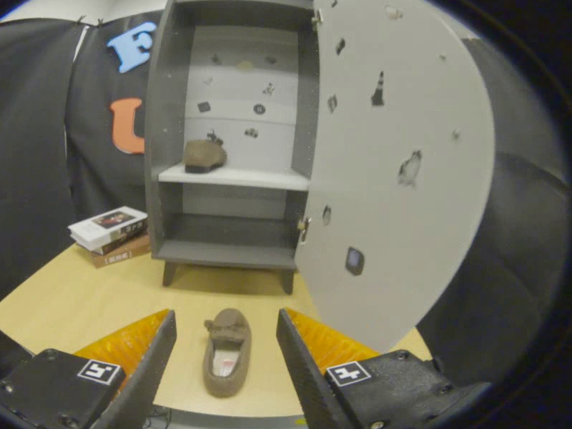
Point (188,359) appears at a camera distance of 33 cm.
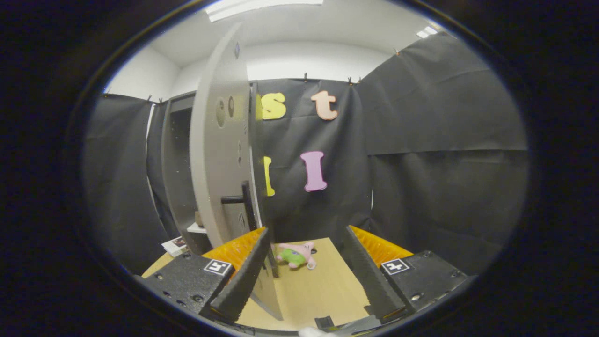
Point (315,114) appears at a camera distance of 106 cm.
